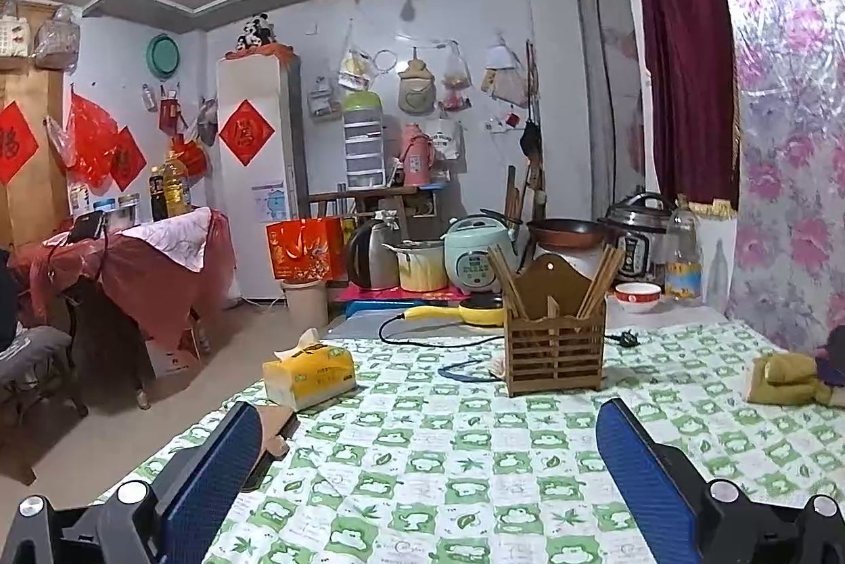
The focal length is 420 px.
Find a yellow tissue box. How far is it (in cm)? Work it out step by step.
Pixel: (313, 375)
Endpoints: (299, 349), (319, 404)
Size in the image = √((319 - 299)² + (404 - 349)²) = 59 px
True size ≈ 8.6 cm
Distance = focal length · true size / size in the image = 420 · 8.6 / 59 = 61.2 cm
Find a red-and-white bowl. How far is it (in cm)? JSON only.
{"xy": [636, 298], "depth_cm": 93.2}
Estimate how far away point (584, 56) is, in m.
2.203
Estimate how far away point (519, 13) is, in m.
2.304
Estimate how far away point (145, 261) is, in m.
1.404
